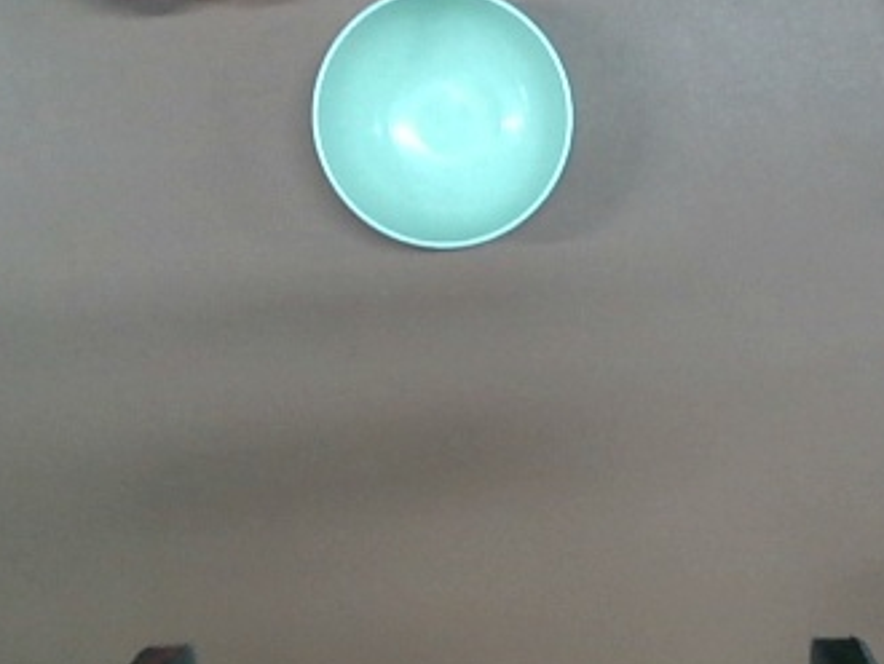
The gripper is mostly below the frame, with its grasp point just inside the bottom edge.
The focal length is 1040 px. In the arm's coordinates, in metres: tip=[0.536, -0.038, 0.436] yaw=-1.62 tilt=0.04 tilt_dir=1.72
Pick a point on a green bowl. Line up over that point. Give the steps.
Green bowl: at (443, 92)
Spot straight below the gripper: (578, 287)
Gap right in the picture ≈ -0.073 m
Gap up in the picture ≈ 0.112 m
Picture right, in the arm's axes = (cos(yaw), sin(yaw)) = (cos(-1.62), sin(-1.62)) = (-0.049, -0.999)
Picture up, in the arm's axes = (-sin(yaw), cos(yaw)) = (0.999, -0.049)
Move = gap right × picture right + gap up × picture up = -0.073 × (-0.049, -0.999) + 0.112 × (0.999, -0.049) = (0.115, 0.067) m
Target = tip + move = (0.536, -0.038) + (0.115, 0.067) = (0.651, 0.029) m
Length of the move = √(0.115² + 0.067²) = 0.133 m
Lined up already (within 0.02 m)? 0.133 ≥ 0.02, so no
